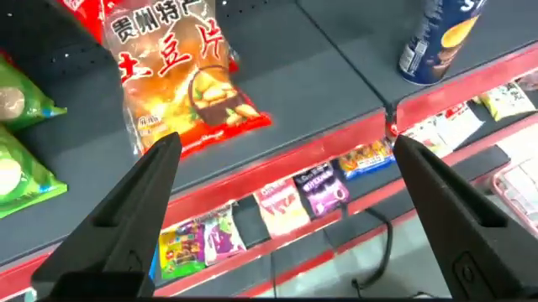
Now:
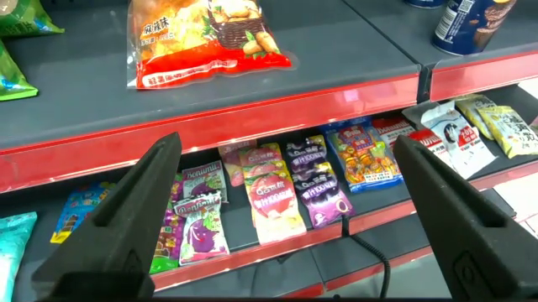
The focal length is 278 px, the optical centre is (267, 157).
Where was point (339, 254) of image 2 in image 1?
[345, 222]
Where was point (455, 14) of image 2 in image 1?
[413, 53]
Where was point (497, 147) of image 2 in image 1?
[485, 110]
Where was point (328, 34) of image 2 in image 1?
[301, 75]
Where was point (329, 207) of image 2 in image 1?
[328, 196]
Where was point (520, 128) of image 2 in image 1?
[508, 88]
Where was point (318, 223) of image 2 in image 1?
[319, 212]
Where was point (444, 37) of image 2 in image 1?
[406, 70]
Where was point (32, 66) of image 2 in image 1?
[54, 158]
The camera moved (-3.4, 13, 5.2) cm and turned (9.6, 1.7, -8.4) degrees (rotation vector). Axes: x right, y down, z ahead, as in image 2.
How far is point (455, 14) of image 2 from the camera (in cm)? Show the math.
Match in image 1: (413, 53)
Lens distortion: small
Without the rotation = (413, 53) rotated by (-9.6, -1.7, 8.4) degrees = (407, 125)
Disparity in y = 125 - 14 = 111 px
Pixels from centre = 125 - 157 = -32 px
Depth = (focal length * move down - pixels from centre * move ahead) / disparity = (278 * 13 - (-32) * 5.2) / 111 = (3614 - (-166.4)) / 111 = 3780.4 / 111 = 34.1 cm
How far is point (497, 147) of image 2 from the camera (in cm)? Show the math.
Match in image 1: (485, 110)
Lens distortion: small
Without the rotation = (485, 110) rotated by (-9.6, -1.7, 8.4) degrees = (472, 188)
Disparity in y = 188 - 147 = 41 px
Pixels from centre = 188 - 157 = 31 px
Depth = (focal length * move down - pixels from centre * move ahead) / disparity = (278 * 13 - 31 * 5.2) / 41 = (3614 - 161.2) / 41 = 3452.8 / 41 = 84.2 cm
